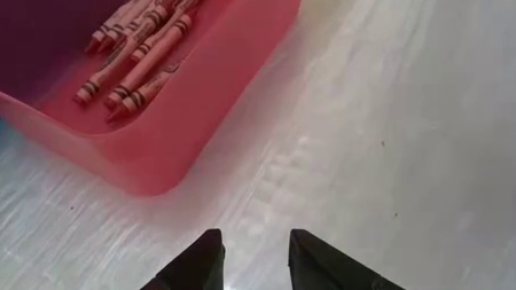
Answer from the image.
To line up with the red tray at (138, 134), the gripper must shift left.
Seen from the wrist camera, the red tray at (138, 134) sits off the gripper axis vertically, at 27 mm up.
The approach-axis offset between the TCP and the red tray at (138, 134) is 37 mm.
